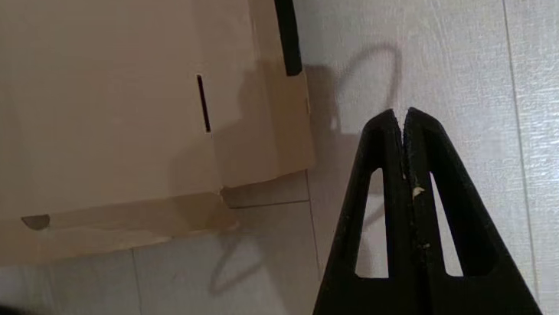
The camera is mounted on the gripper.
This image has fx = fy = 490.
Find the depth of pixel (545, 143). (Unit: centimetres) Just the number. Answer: 41.2
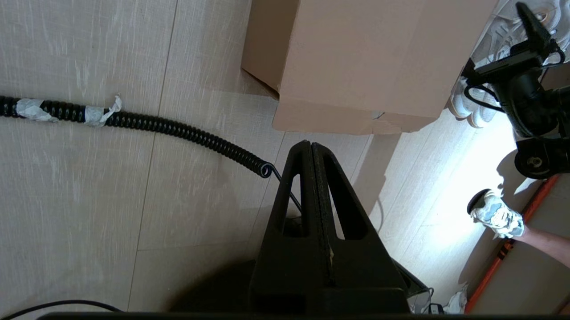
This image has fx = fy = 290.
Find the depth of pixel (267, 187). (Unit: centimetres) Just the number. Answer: 55.9
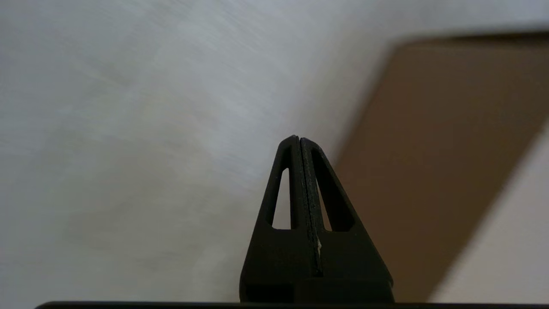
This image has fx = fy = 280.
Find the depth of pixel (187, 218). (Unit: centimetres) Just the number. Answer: 24.0
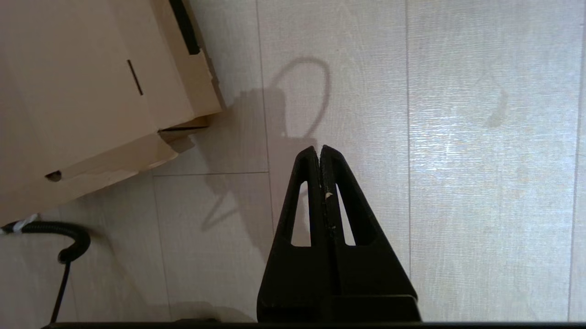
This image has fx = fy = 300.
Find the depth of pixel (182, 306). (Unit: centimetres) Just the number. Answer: 53.2
